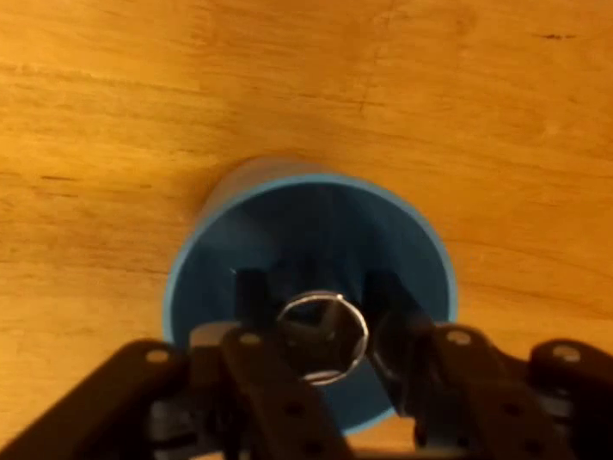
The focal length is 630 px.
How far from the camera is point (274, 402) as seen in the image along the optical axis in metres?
0.098

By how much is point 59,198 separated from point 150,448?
130mm

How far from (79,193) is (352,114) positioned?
10.5cm

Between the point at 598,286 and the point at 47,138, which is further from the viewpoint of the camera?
the point at 598,286

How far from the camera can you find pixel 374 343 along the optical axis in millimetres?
164

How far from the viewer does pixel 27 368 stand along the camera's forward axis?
0.238 metres

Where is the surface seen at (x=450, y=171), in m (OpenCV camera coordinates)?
(0.057, -0.023, 0.266)

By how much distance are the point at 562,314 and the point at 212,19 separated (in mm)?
215

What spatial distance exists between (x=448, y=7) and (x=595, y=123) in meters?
0.086

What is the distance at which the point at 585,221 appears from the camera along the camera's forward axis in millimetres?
299

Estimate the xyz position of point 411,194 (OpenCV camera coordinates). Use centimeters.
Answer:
(4.1, -1.4, 26.5)

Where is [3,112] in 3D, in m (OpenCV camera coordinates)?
(-0.100, -0.039, 0.199)

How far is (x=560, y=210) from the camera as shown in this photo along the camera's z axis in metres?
0.292

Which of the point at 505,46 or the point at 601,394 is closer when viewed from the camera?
the point at 601,394

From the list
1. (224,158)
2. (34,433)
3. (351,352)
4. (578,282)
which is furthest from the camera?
(578,282)

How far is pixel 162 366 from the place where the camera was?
11.2cm

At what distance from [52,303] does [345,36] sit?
0.147 meters

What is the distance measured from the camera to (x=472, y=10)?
24.2 centimetres

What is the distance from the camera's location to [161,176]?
22.6cm

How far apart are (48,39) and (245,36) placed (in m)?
0.066

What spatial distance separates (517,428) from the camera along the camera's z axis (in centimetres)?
9.7

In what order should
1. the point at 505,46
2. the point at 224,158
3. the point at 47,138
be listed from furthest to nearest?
the point at 505,46 > the point at 224,158 > the point at 47,138

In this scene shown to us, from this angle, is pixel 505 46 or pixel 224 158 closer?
pixel 224 158
